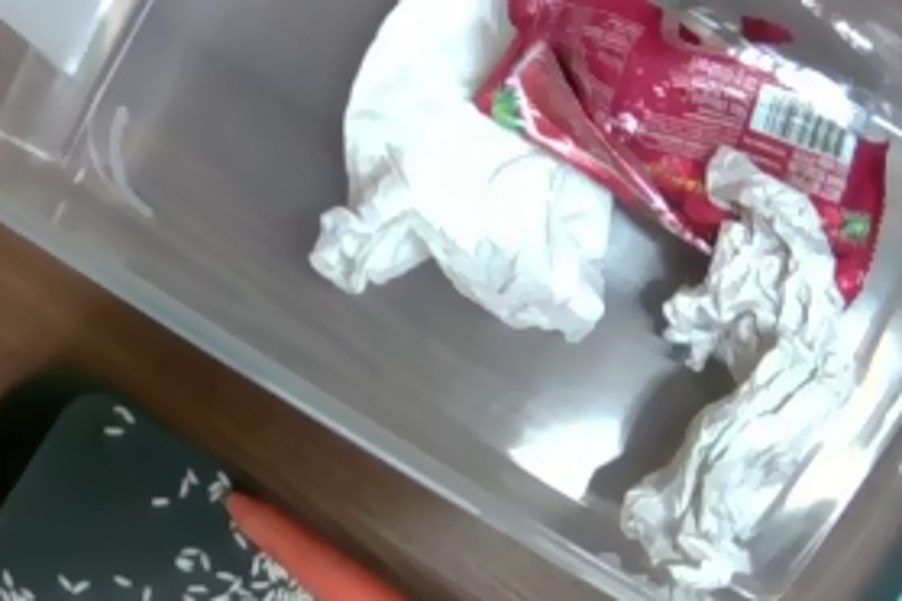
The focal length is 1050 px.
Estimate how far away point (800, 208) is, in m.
0.304
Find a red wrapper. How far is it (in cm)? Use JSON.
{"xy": [638, 88], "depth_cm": 30.9}
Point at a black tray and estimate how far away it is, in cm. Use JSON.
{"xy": [79, 489], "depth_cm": 37.3}
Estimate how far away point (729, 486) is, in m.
0.314
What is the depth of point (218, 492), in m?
0.370
